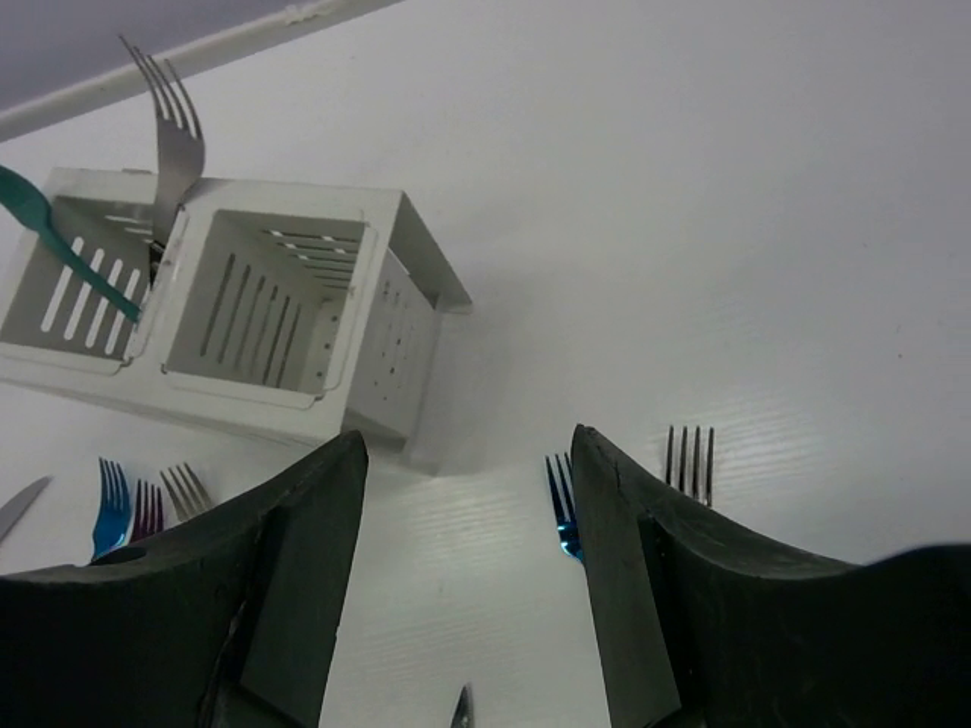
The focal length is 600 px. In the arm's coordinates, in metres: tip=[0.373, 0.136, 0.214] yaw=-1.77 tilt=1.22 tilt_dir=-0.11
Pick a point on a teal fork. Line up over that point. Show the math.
Teal fork: pixel (21, 197)
Going straight down, the gripper lands at: (563, 514)
Gap right in the picture ≈ -0.219 m
Gap up in the picture ≈ 0.131 m
Picture right, in the arm's axes = (cos(yaw), sin(yaw)) = (cos(-1.77), sin(-1.77)) = (-0.198, -0.980)
Picture up, in the arm's axes = (-sin(yaw), cos(yaw)) = (0.980, -0.198)
Move = gap right × picture right + gap up × picture up = -0.219 × (-0.198, -0.980) + 0.131 × (0.980, -0.198) = (0.172, 0.189) m
New position = tip + move = (0.373, 0.136) + (0.172, 0.189) = (0.545, 0.325) m
Length of the move = √(0.172² + 0.189²) = 0.256 m
Lined up to begin with (within 0.02 m)? 0.256 ≥ 0.02, so no
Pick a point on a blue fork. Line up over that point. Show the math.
Blue fork: pixel (113, 522)
Going straight down, the gripper lands at: (563, 514)
Gap right in the picture ≈ -0.283 m
Gap up in the picture ≈ 0.001 m
Picture right, in the arm's axes = (cos(yaw), sin(yaw)) = (cos(-1.77), sin(-1.77)) = (-0.198, -0.980)
Picture up, in the arm's axes = (-sin(yaw), cos(yaw)) = (0.980, -0.198)
Move = gap right × picture right + gap up × picture up = -0.283 × (-0.198, -0.980) + 0.001 × (0.980, -0.198) = (0.057, 0.277) m
New position = tip + move = (0.373, 0.136) + (0.057, 0.277) = (0.430, 0.413) m
Length of the move = √(0.057² + 0.277²) = 0.283 m
Lined up to begin with (within 0.02 m)? 0.283 ≥ 0.02, so no
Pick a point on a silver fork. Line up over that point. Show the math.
Silver fork: pixel (187, 492)
Going straight down, the gripper lands at: (563, 514)
Gap right in the picture ≈ -0.232 m
Gap up in the picture ≈ 0.018 m
Picture right, in the arm's axes = (cos(yaw), sin(yaw)) = (cos(-1.77), sin(-1.77)) = (-0.198, -0.980)
Picture up, in the arm's axes = (-sin(yaw), cos(yaw)) = (0.980, -0.198)
Move = gap right × picture right + gap up × picture up = -0.232 × (-0.198, -0.980) + 0.018 × (0.980, -0.198) = (0.064, 0.224) m
New position = tip + move = (0.373, 0.136) + (0.064, 0.224) = (0.437, 0.360) m
Length of the move = √(0.064² + 0.224²) = 0.233 m
Lined up to begin with (within 0.02 m)? 0.233 ≥ 0.02, so no
